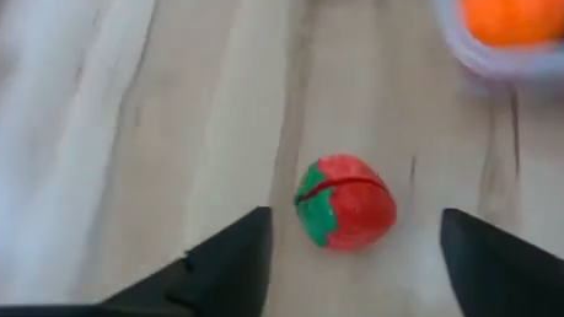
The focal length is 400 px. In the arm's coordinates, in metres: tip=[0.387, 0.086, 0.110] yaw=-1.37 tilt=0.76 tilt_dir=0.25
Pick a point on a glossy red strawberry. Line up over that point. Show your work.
Glossy red strawberry: at (344, 200)
Going straight down, the gripper lands at: (350, 272)
Error right in the image ~ -0.003 m
Error up in the image ~ 0.025 m
Image right, in the arm's axes = (cos(yaw), sin(yaw)) = (cos(-1.37), sin(-1.37)) = (0.199, -0.980)
Image up, in the arm's axes = (-sin(yaw), cos(yaw)) = (0.980, 0.199)
Move = error right * image right + error up * image up = -0.003 * (0.199, -0.980) + 0.025 * (0.980, 0.199) = (0.024, 0.008) m
Goal = tip + move = (0.387, 0.086) + (0.024, 0.008) = (0.411, 0.094) m
Distance to move = sqrt(0.024**2 + 0.008**2) = 0.025 m
Lined up before the move (within 0.02 m)? 0.025 >= 0.02, so no
